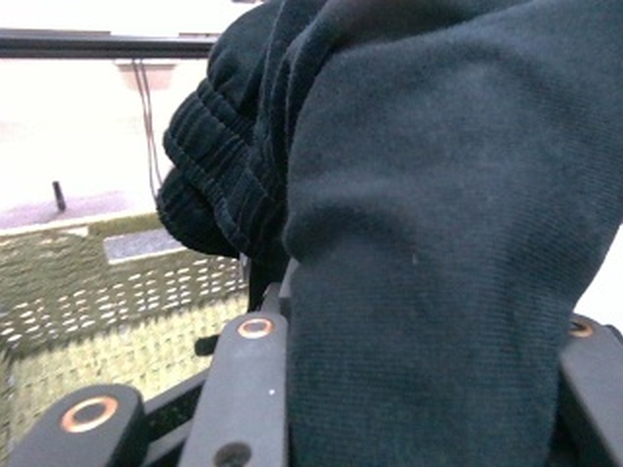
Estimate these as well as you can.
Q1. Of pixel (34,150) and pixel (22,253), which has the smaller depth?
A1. pixel (22,253)

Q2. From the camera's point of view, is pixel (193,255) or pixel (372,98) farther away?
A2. pixel (193,255)

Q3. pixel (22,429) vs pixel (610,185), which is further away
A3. pixel (22,429)

